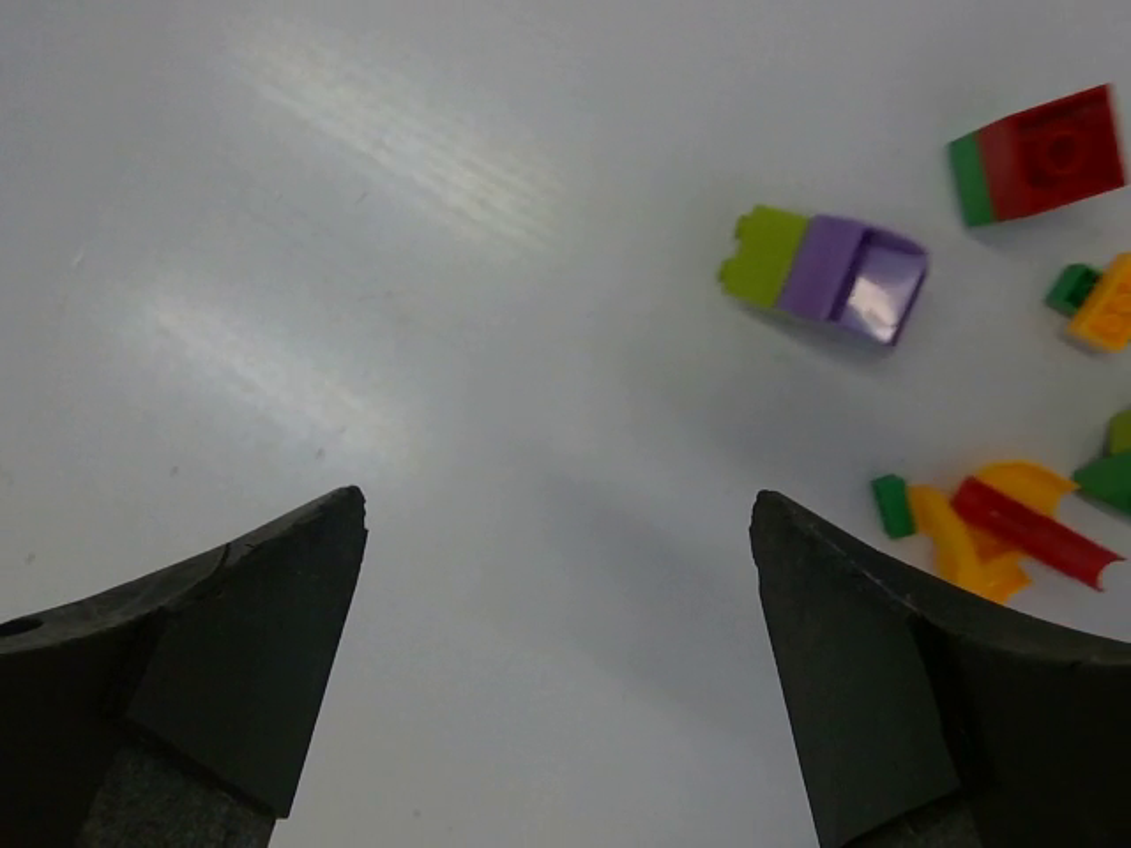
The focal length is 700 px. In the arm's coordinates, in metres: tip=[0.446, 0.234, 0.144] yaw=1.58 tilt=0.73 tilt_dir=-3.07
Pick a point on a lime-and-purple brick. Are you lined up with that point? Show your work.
Lime-and-purple brick: pixel (826, 272)
Where the gripper would land if lowered vertically: (587, 420)
Offset right in the image ≈ 0.076 m
Offset up in the image ≈ 0.053 m
Image right, in the arm's axes = (cos(yaw), sin(yaw)) = (cos(1.58), sin(1.58)) = (-0.009, 1.000)
Image up, in the arm's axes = (-sin(yaw), cos(yaw)) = (-1.000, -0.009)
Move = offset right × image right + offset up × image up = 0.076 × (-0.009, 1.000) + 0.053 × (-1.000, -0.009) = (-0.054, 0.076) m
Target = tip + move = (0.446, 0.234) + (-0.054, 0.076) = (0.392, 0.310) m
Distance to move = √((-0.054)² + 0.076²) = 0.093 m
Lined up (within 0.02 m)? 0.093 ≥ 0.02, so no
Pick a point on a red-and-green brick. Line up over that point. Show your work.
Red-and-green brick: pixel (1038, 154)
Where the gripper would land if lowered vertically: (587, 420)
Offset right in the image ≈ 0.144 m
Offset up in the image ≈ 0.091 m
Image right, in the arm's axes = (cos(yaw), sin(yaw)) = (cos(1.58), sin(1.58)) = (-0.009, 1.000)
Image up, in the arm's axes = (-sin(yaw), cos(yaw)) = (-1.000, -0.009)
Move = offset right × image right + offset up × image up = 0.144 × (-0.009, 1.000) + 0.091 × (-1.000, -0.009) = (-0.092, 0.143) m
Target = tip + move = (0.446, 0.234) + (-0.092, 0.143) = (0.354, 0.377) m
Distance to move = √((-0.092)² + 0.143²) = 0.170 m
Already lined up (within 0.02 m)? 0.170 ≥ 0.02, so no
